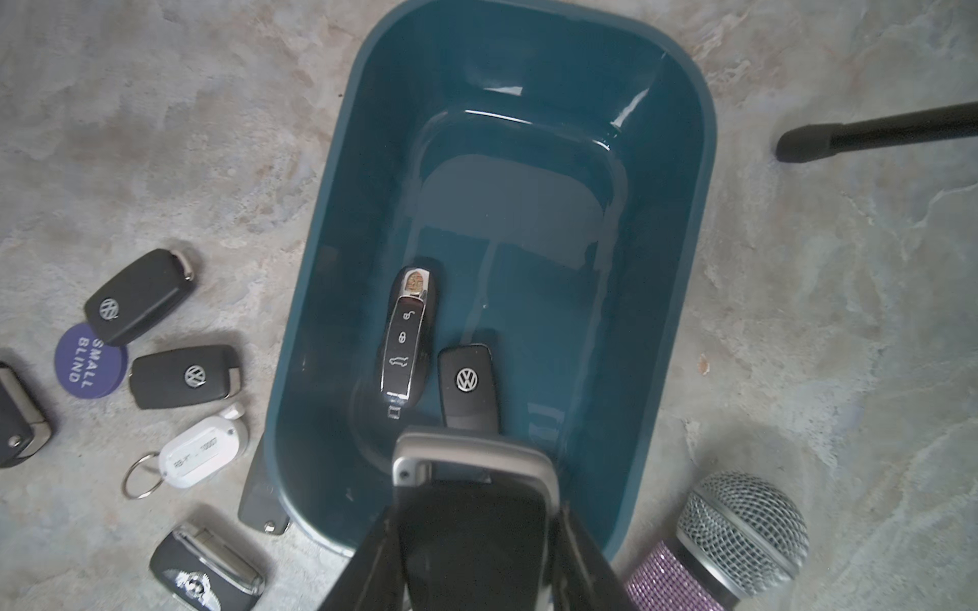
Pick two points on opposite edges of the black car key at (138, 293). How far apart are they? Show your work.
Actual size ≈ 3.8 cm
Edges: (120, 271), (159, 319)
Size in the image = √((159 - 120)² + (319 - 271)²) = 62 px
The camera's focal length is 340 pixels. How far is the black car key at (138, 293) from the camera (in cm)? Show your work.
Depth = focal length × actual size / size in the image = 340 × 3.8 / 62 = 20.8 cm
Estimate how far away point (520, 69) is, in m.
0.190
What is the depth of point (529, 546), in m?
0.081
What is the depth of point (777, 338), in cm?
20.9
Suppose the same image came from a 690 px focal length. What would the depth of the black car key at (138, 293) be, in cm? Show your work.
Depth = focal length × actual size / size in the image = 690 × 3.8 / 62 = 42.3 cm
